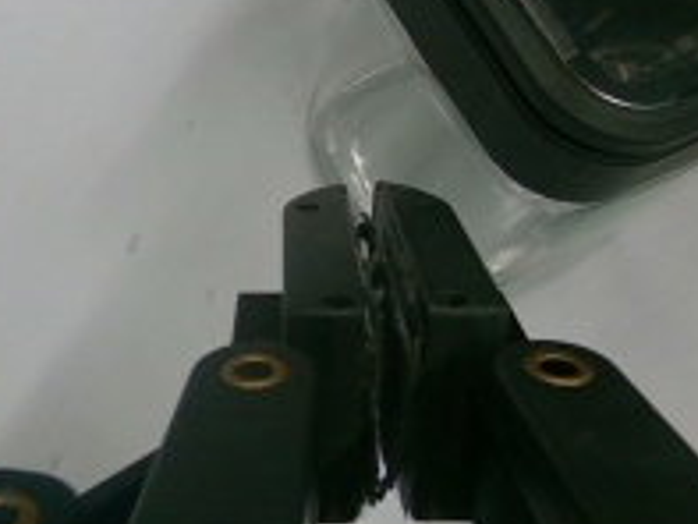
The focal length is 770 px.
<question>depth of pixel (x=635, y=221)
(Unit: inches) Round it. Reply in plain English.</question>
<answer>The camera sees pixel (x=635, y=221) at a depth of 9 inches.</answer>
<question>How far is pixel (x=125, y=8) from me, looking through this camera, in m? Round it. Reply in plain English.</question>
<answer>In this image, the depth of pixel (x=125, y=8) is roughly 0.21 meters.</answer>
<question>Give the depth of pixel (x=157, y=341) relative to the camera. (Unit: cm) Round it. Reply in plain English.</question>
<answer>The depth of pixel (x=157, y=341) is 17 centimeters.</answer>
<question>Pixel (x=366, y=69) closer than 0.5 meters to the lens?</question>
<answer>yep</answer>
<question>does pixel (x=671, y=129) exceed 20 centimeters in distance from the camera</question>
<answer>nope</answer>
